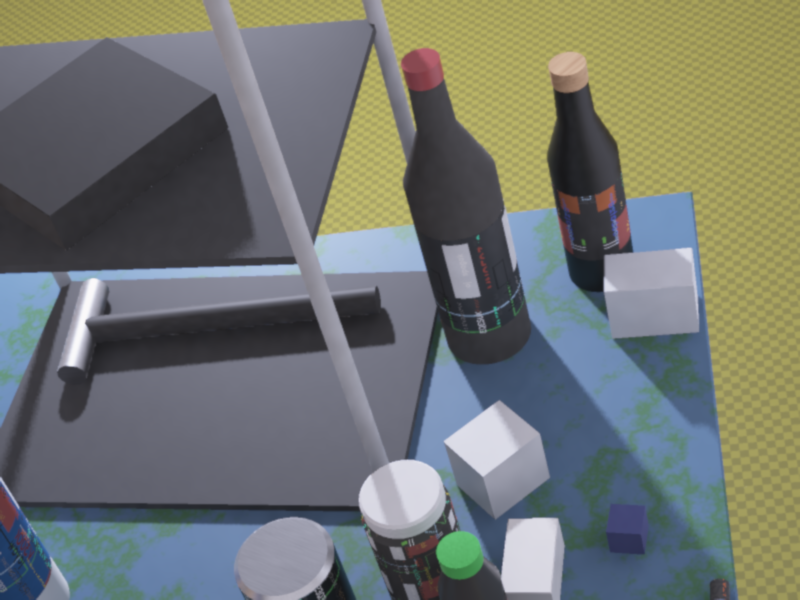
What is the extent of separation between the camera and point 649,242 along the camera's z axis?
1410mm

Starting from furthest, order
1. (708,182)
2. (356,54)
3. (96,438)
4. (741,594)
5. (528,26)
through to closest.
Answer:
1. (528,26)
2. (708,182)
3. (741,594)
4. (96,438)
5. (356,54)

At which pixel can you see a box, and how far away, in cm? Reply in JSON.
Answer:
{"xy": [651, 293], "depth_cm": 129.4}

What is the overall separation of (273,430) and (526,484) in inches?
9.24

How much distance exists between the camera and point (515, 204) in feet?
7.90

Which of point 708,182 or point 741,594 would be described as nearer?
point 741,594

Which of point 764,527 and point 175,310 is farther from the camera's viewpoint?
point 764,527

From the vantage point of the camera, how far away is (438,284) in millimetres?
1296

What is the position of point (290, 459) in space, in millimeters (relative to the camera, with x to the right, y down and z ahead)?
(-92, 134, 1310)

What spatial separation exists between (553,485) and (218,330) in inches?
14.51

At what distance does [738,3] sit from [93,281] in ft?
5.00

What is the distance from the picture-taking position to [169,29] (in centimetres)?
295.4

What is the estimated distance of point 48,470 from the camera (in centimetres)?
136.0

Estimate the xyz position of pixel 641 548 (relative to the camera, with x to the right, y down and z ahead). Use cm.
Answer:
(18.2, 18.7, 117.5)

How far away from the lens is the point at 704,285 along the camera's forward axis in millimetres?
2205

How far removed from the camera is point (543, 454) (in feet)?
4.03

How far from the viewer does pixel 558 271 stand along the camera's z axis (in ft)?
4.62

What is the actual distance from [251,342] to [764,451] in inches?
32.97
